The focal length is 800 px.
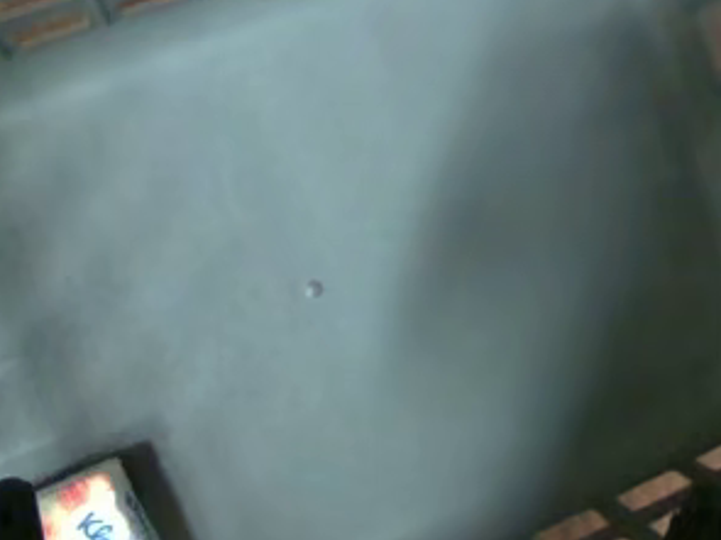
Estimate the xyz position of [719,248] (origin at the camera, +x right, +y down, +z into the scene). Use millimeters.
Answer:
(150, -9, 332)

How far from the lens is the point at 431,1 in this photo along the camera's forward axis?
0.309m

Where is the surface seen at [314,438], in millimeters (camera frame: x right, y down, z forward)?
(-18, 64, 304)

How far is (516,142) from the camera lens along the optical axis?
31.7cm

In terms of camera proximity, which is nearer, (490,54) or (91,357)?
(91,357)

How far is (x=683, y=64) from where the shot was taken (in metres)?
0.326

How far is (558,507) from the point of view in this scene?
0.318 m

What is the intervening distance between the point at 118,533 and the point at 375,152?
0.164m

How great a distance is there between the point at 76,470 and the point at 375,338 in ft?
0.393

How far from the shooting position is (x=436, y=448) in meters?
0.312

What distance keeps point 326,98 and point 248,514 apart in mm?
160

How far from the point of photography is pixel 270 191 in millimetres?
300

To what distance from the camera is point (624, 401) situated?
1.068 feet

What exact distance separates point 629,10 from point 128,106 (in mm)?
204

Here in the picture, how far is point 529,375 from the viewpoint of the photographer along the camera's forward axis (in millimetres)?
319

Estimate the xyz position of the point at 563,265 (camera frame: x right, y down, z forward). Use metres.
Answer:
(0.081, -0.002, 0.321)

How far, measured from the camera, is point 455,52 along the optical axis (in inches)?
12.26

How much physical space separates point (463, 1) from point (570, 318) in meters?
0.134

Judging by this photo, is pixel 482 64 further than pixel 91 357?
Yes

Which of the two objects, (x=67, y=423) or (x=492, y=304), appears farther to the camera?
(x=492, y=304)

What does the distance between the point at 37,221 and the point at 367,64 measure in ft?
0.447
